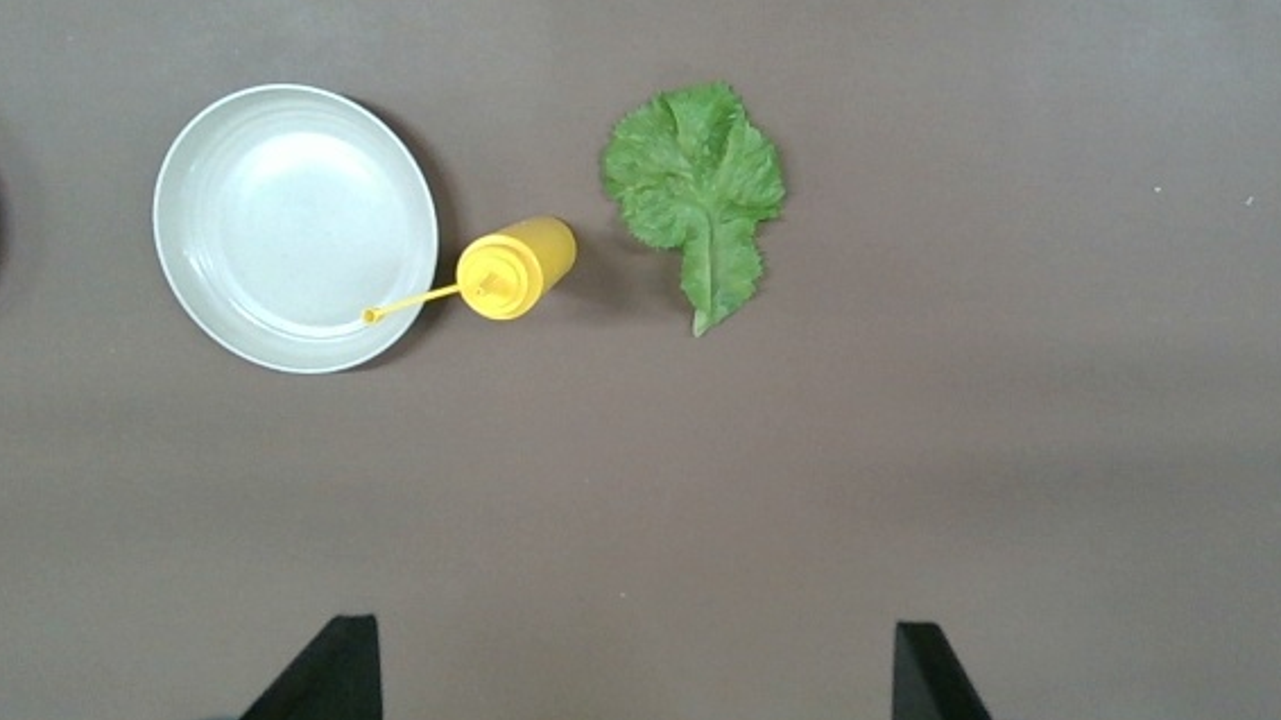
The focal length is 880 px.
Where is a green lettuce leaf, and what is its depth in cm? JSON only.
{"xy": [689, 170], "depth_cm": 59.5}
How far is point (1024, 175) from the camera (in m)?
0.607
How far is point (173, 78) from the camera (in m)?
0.606
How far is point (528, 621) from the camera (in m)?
0.682
